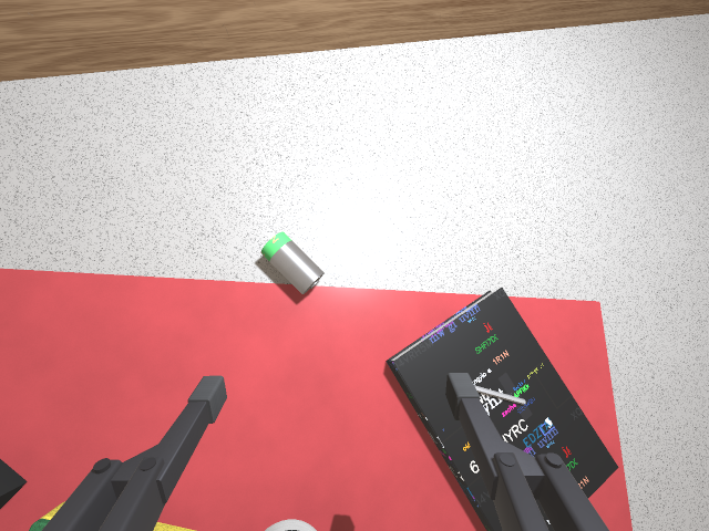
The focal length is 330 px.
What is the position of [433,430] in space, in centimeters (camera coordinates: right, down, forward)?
(6.4, 13.3, 26.9)

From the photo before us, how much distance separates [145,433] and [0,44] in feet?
1.303

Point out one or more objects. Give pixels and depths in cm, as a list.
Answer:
- hex key [500,395]: 28.1 cm
- book [506,371]: 29.1 cm
- battery [291,262]: 27.0 cm

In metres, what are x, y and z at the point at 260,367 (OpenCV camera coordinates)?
(-0.076, 0.084, 0.273)

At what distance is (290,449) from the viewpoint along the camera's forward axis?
0.865ft

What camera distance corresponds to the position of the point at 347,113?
342 mm

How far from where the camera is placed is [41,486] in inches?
9.04

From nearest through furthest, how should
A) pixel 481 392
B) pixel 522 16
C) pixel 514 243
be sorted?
pixel 481 392, pixel 514 243, pixel 522 16

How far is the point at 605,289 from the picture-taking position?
354 mm

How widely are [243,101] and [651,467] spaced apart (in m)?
0.526

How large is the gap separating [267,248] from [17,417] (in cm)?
20.9

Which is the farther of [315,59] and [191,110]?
[315,59]

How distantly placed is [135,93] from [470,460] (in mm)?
430

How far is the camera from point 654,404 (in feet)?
1.098

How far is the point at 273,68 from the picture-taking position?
0.337 metres

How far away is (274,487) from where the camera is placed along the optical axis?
0.839 ft

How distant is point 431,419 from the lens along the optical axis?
0.270m

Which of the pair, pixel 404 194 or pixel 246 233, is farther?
pixel 404 194
